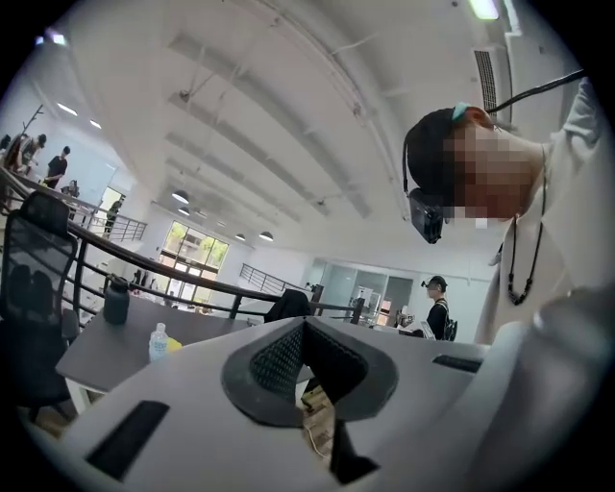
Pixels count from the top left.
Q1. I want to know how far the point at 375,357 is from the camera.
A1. approximately 5.8 centimeters

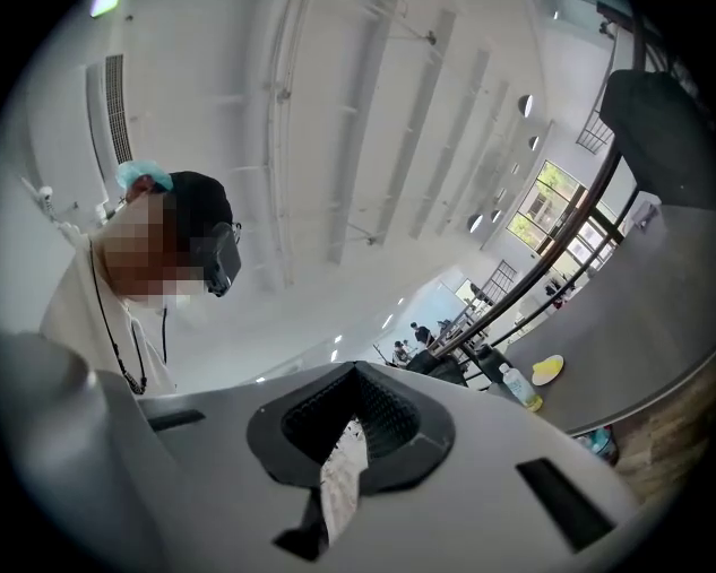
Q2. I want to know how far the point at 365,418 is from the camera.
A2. approximately 9.6 centimeters

